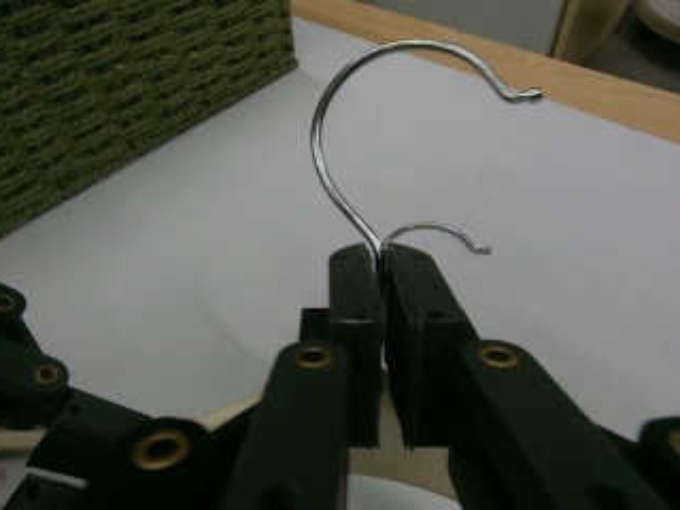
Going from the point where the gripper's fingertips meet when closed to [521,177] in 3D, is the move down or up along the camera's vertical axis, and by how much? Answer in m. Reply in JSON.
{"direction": "up", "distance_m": 0.050}

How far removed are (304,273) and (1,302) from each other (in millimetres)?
130

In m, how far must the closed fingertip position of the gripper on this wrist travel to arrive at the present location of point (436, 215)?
0.14

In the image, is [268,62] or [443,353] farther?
[268,62]

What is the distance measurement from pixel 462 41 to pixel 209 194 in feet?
0.90

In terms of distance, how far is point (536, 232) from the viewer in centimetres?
23.0

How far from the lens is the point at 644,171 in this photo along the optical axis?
25.4 centimetres

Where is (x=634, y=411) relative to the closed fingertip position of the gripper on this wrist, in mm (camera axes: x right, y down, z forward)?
(101, 51, 58)

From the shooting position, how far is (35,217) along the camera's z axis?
0.26 metres

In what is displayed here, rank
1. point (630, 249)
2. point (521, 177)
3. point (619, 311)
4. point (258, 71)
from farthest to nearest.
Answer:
point (258, 71)
point (521, 177)
point (630, 249)
point (619, 311)

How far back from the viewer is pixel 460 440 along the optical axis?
0.07 m

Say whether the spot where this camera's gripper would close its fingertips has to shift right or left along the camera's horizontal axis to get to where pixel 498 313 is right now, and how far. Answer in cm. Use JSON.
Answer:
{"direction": "right", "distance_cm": 6.1}

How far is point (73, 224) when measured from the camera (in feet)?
0.83

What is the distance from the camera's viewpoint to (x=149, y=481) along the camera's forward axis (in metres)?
0.05

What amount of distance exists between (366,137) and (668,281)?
177mm

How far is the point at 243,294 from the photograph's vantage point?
8.48 inches

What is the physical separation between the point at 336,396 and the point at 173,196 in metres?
0.23

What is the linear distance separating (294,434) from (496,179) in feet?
0.76

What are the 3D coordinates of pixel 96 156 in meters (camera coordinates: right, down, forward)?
(-0.141, -0.057, 0.265)

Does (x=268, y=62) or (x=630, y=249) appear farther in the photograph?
(x=268, y=62)

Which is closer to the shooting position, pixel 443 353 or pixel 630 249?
pixel 443 353

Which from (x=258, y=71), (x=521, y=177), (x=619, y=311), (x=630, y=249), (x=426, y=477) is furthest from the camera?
(x=258, y=71)

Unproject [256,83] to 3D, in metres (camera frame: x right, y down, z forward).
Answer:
(-0.059, -0.121, 0.326)

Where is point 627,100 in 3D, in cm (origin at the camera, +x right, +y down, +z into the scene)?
(20.7, -11.1, 33.1)

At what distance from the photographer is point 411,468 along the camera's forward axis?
16.1cm

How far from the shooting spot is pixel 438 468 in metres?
0.16

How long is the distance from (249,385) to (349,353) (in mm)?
120
